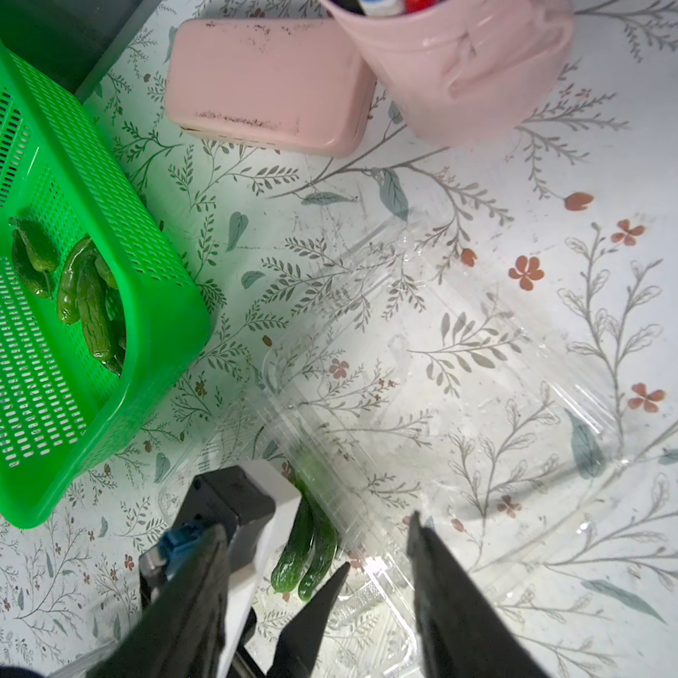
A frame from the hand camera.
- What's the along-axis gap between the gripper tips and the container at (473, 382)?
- Approximately 12.8 cm.
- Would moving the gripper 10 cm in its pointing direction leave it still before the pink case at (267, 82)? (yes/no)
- Yes.
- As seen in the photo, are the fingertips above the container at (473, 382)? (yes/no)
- No.
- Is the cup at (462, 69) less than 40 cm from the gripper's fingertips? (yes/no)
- Yes.
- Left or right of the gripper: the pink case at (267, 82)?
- Left.
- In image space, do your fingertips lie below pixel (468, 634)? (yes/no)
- No.
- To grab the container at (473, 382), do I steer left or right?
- Right.
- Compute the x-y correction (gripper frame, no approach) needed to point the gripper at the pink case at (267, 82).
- Left: 3.9 cm, up: 11.3 cm.
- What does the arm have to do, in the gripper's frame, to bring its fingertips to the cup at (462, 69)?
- Right: 5.2 cm, up: 10.7 cm, forward: 11.1 cm.
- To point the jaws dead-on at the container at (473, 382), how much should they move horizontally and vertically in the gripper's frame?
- Right: 8.7 cm, down: 3.8 cm.
